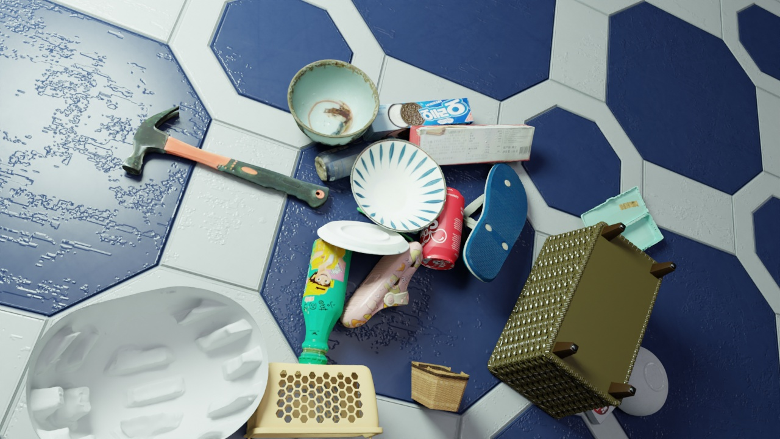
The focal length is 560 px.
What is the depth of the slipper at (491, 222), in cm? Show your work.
Edge pixels: (518, 175), (467, 267)
Physical size across the line of sight ≈ 20.4 cm
Size in pixels = √((518 − 467)² + (267 − 175)²) = 105 px
Depth = focal length × physical size / size in pixels = 560 × 20.4 / 105 = 108.8 cm
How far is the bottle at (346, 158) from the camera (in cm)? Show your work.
Edge pixels: (314, 158), (376, 142)
Physical size across the line of sight ≈ 11.7 cm
Size in pixels = √((376 − 314)² + (158 − 142)²) = 64 px
Depth = focal length × physical size / size in pixels = 560 × 11.7 / 64 = 102.4 cm
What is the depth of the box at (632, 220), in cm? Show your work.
Edge pixels: (584, 225), (642, 196)
Physical size across the line of sight ≈ 14.1 cm
Size in pixels = √((642 − 584)² + (225 − 196)²) = 65 px
Depth = focal length × physical size / size in pixels = 560 × 14.1 / 65 = 121.5 cm
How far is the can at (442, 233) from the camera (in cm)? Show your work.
Edge pixels: (447, 187), (436, 269)
Physical size across the line of sight ≈ 15.4 cm
Size in pixels = √((447 − 436)² + (269 − 187)²) = 83 px
Depth = focal length × physical size / size in pixels = 560 × 15.4 / 83 = 103.9 cm
